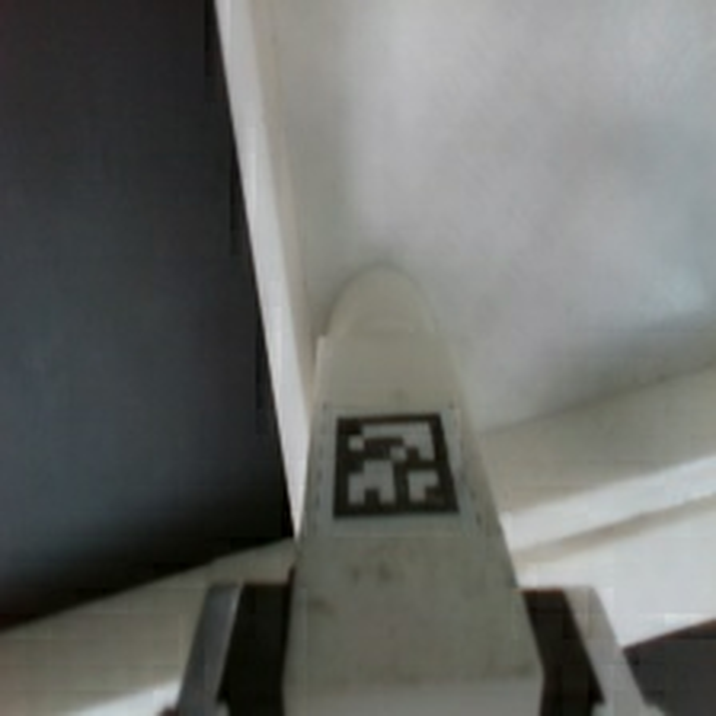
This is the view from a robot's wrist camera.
Depth estimate for pixel (624, 180), please.
1. 1.160m
2. 0.571m
3. 0.139m
4. 0.281m
3
How distant is pixel (624, 180) from pixel (148, 362)?
1. 0.246m
2. 0.442m
3. 0.076m
4. 0.137m
4
Based on this photo, what's the distance between pixel (381, 458) and pixel (692, 167)?
1. 0.363m
2. 0.062m
3. 0.112m
4. 0.201m
3
Identify the one closer to the camera: pixel (692, 167) or pixel (381, 458).
1. pixel (381, 458)
2. pixel (692, 167)
1
Looking at this photo, what's the depth of pixel (148, 362)?
1. 0.248m
2. 0.087m
3. 0.147m
3
How far is pixel (669, 551) from pixel (20, 525)?
1. 0.413m
2. 0.279m
3. 0.188m
4. 0.612m
3
So how far away from us is pixel (669, 551) in this picture?
1. 0.039m
2. 0.021m
3. 0.072m
4. 0.133m
4
Is pixel (196, 199) less than 0.2m away from where the picture was taken?
1. Yes
2. No
1
